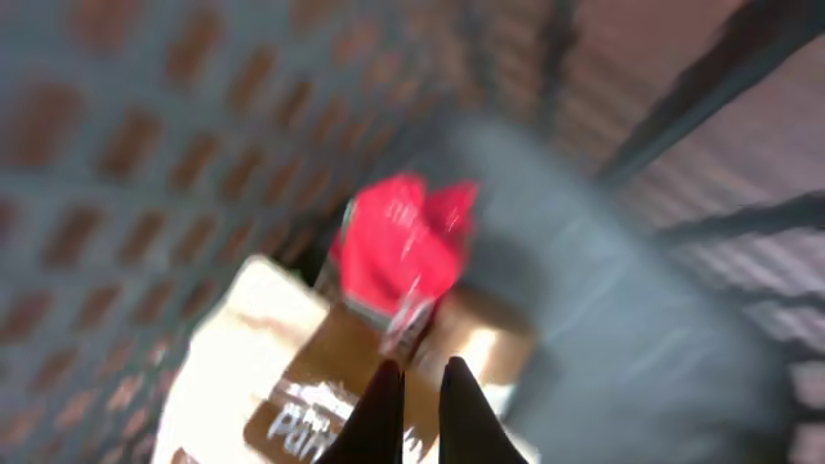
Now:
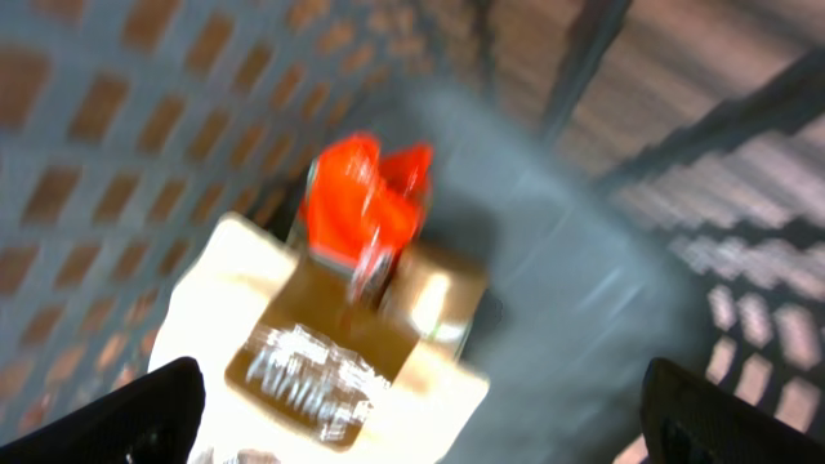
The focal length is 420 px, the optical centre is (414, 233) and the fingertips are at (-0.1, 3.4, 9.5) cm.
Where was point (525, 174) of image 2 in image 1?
[577, 220]
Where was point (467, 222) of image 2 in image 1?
[511, 267]
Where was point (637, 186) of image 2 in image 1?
[720, 245]
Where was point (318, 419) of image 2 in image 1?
out of view
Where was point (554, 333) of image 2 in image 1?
[610, 396]
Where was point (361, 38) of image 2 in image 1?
[407, 69]
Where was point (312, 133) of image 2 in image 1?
[350, 168]
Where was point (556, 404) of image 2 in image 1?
out of view
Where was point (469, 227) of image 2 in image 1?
[514, 273]
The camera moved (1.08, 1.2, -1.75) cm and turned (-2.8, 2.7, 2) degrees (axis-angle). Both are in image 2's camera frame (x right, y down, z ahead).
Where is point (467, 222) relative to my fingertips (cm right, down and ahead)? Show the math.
Match in image 1: (511, 267)
Lens distortion: small
Without the rotation = (511, 267) rotated by (2.8, -2.7, -2) degrees = (491, 243)
Disparity in x = 491 − 467 = 24 px
Pixels from centre = 491 − 414 = 77 px
Depth = (focal length × move right − pixels from centre × move ahead) ÷ disparity = (420 × 1.08 − 77 × (-1.75)) ÷ 24 = (453.6 − (-134.75)) ÷ 24 = 588.35 ÷ 24 = 24.5 cm
Right of the camera = (x − centre x) × depth ÷ focal length = (467 − 414) × 24.5 ÷ 420 = 3.1 cm
Down from the camera = (y − centre y) × depth ÷ focal length = (222 − 233) × 24.5 ÷ 420 = -0.6 cm
From the fingertips = (right, down, depth) − fingertips = (3.1, -0.6, 24.5) − (-0.1, 3.4, 9.5) = (3.2, -4.0, 15.0) cm
Would closing now pinch that exact spot? no
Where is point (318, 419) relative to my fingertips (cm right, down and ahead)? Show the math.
Match in image 1: out of view, so can't triangulate
Depth by eye ≈ 19.2 cm
Right of the camera = (x − centre x) × depth ÷ focal length = (318 − 414) × 19.2 ÷ 420 = -4.4 cm
Down from the camera = (y − centre y) × depth ÷ focal length = (419 − 233) × 19.2 ÷ 420 = 8.5 cm
From the fingertips = (right, down, depth) − fingertips = (-4.4, 8.5, 19.2) − (-0.1, 3.4, 9.5) = (-4.3, 5.1, 9.7) cm
Would closing now pinch that exact spot? no
